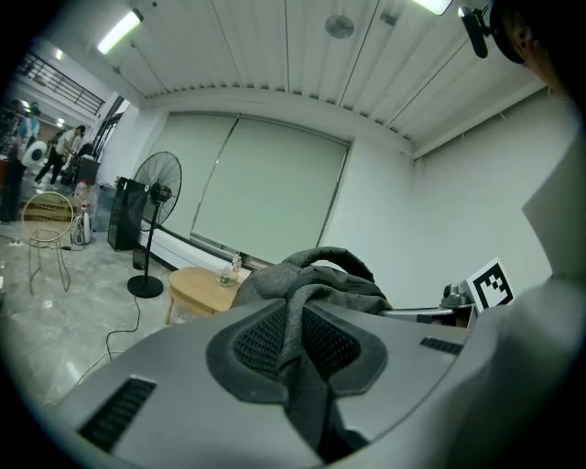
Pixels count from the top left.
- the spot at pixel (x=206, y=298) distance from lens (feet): 3.2
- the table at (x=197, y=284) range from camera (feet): 3.6
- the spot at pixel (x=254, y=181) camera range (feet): 6.7
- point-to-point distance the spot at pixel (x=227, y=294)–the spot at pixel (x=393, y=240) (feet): 7.5
